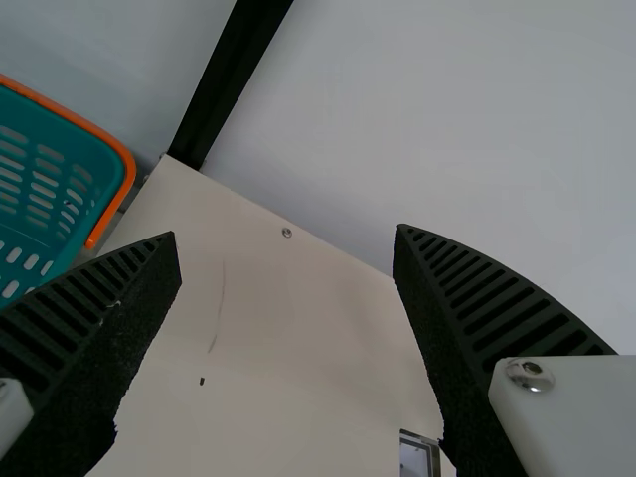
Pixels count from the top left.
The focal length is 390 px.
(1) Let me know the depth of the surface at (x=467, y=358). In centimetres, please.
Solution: 7.5 cm.
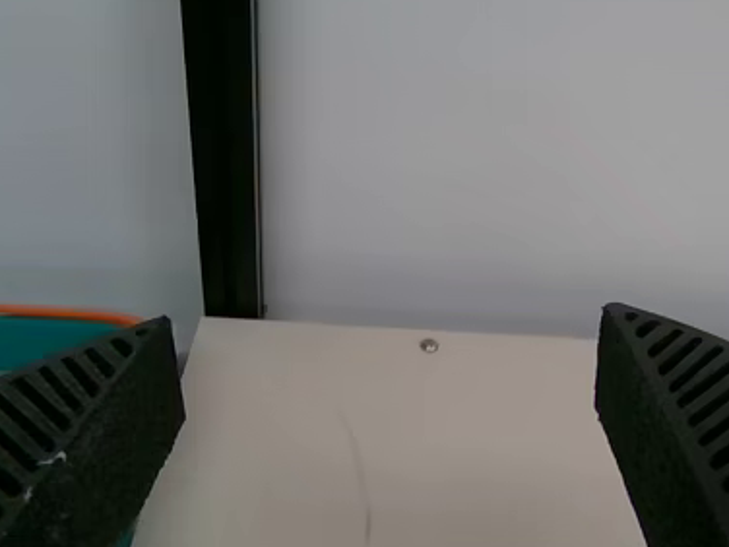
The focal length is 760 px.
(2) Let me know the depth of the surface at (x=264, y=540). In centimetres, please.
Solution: 40.6 cm.
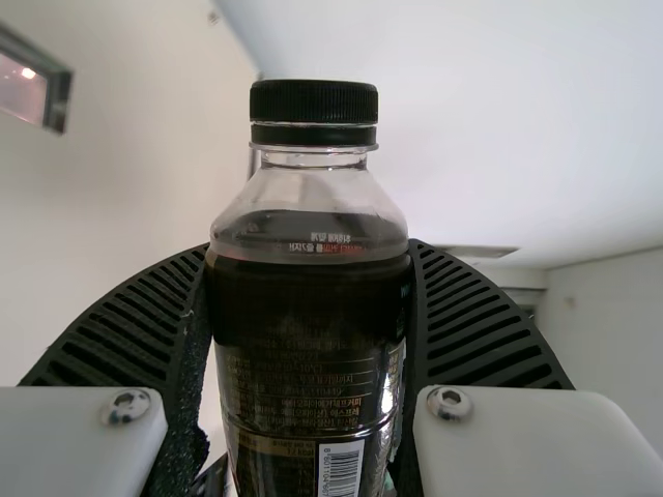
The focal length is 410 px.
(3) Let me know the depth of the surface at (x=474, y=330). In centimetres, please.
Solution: 8.8 cm.
